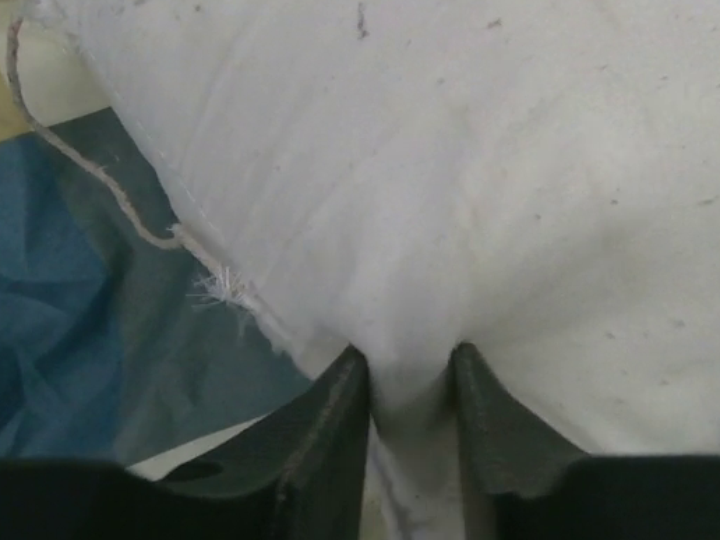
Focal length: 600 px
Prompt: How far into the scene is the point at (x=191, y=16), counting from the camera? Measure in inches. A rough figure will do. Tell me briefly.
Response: In this image, the depth of the point at (x=191, y=16) is roughly 6 inches.

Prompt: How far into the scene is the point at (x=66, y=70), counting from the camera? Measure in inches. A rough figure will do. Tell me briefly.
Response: In this image, the depth of the point at (x=66, y=70) is roughly 12 inches.

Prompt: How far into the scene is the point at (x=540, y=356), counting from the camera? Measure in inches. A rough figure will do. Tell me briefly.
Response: In this image, the depth of the point at (x=540, y=356) is roughly 5 inches.

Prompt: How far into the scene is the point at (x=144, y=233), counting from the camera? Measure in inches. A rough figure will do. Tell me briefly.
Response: In this image, the depth of the point at (x=144, y=233) is roughly 12 inches.

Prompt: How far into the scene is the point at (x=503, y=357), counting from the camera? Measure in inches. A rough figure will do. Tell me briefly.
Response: In this image, the depth of the point at (x=503, y=357) is roughly 5 inches.

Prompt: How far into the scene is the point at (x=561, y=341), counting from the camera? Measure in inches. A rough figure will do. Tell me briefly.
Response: In this image, the depth of the point at (x=561, y=341) is roughly 5 inches.

